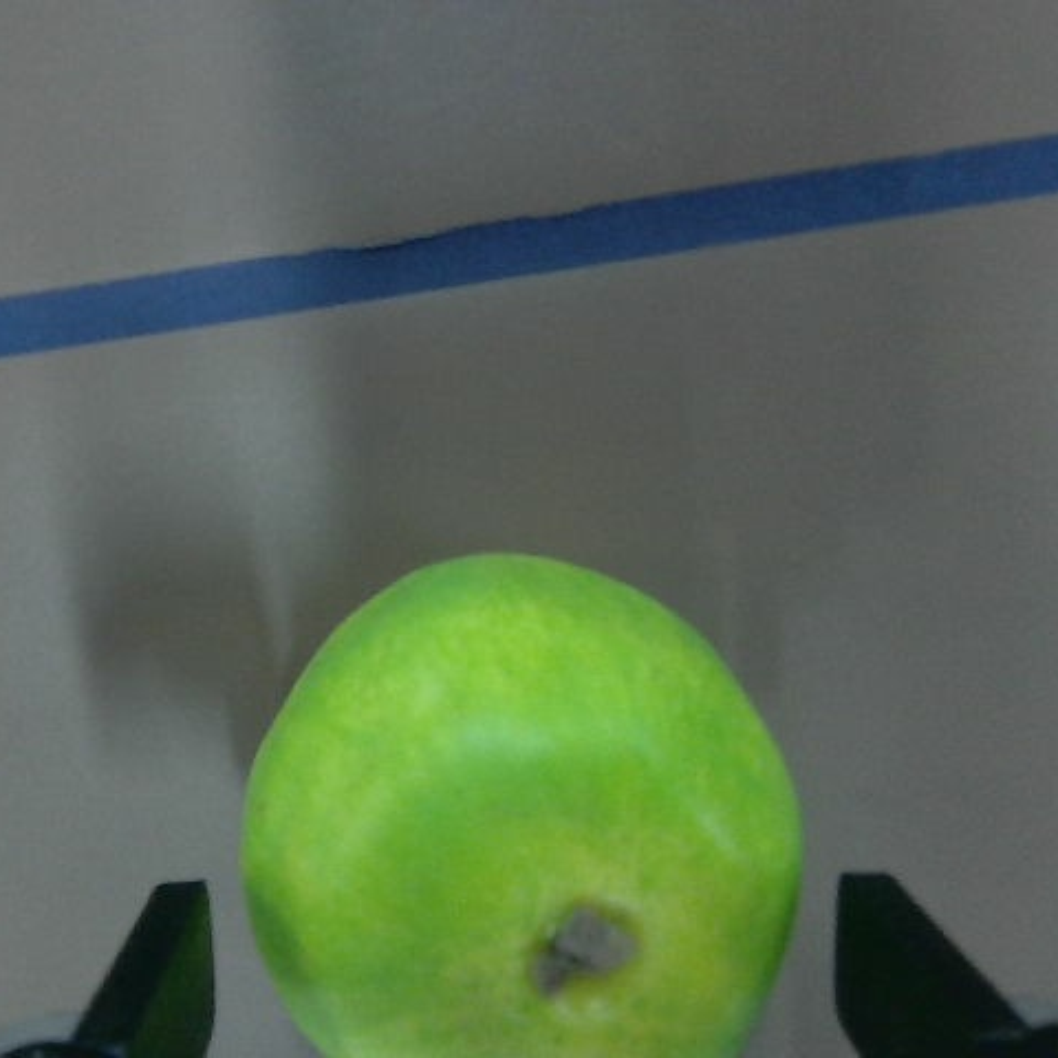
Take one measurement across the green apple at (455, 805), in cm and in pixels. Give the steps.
True size ~ 7.3 cm
Edges: (247, 805), (796, 805)
Apparent size = 796 - 247 = 549 px
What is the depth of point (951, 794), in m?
0.190
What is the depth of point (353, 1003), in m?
0.124
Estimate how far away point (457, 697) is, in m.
0.125
